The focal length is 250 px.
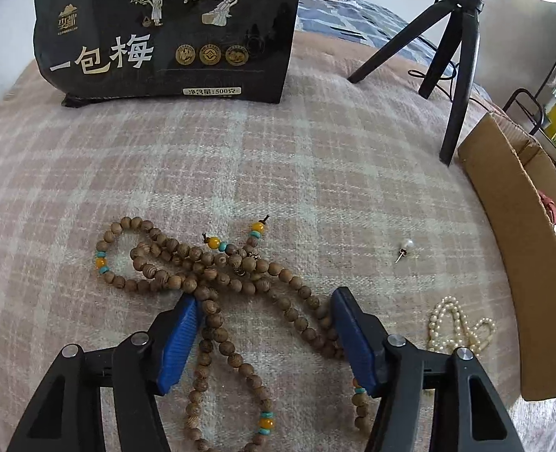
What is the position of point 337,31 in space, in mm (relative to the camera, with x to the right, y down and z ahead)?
(127, -391, 386)

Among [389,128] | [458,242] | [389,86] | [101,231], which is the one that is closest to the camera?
[101,231]

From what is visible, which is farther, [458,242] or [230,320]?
[458,242]

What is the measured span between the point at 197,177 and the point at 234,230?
0.042 metres

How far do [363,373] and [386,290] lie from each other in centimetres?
6.5

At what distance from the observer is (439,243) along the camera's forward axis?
0.482 ft

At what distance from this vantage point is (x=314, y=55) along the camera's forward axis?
0.823 ft

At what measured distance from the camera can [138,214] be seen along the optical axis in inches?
4.88

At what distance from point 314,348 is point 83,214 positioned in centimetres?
14.9

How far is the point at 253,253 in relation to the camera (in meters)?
0.124

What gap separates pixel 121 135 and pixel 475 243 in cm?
28.3

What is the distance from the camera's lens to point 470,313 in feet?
0.410

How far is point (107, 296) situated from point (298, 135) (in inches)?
6.20

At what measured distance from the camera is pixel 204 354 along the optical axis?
0.321ft

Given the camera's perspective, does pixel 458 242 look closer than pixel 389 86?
Yes

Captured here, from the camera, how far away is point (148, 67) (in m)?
0.149

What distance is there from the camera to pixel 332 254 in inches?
5.16

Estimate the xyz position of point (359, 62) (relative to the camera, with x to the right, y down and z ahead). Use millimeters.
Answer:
(110, -212, 266)

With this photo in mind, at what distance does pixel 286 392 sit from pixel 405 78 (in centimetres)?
37.9

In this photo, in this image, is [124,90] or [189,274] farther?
[124,90]

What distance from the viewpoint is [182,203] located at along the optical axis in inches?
5.18

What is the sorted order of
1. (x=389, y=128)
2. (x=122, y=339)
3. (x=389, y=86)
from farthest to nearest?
(x=389, y=86) → (x=389, y=128) → (x=122, y=339)

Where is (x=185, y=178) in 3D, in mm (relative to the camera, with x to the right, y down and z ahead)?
(-54, -28, 140)
